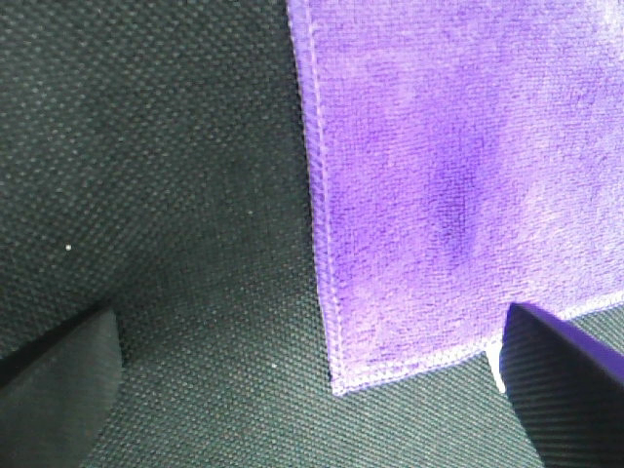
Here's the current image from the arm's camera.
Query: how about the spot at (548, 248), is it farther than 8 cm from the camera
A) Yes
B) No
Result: A
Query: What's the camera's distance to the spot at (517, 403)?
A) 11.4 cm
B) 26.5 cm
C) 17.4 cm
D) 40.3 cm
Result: A
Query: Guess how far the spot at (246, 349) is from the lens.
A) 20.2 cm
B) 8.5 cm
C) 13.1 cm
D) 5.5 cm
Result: C
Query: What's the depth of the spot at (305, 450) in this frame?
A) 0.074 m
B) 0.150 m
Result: B
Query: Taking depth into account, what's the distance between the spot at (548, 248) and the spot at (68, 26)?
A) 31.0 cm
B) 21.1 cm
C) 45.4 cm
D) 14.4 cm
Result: D
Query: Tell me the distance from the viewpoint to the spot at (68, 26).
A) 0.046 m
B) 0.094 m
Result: B
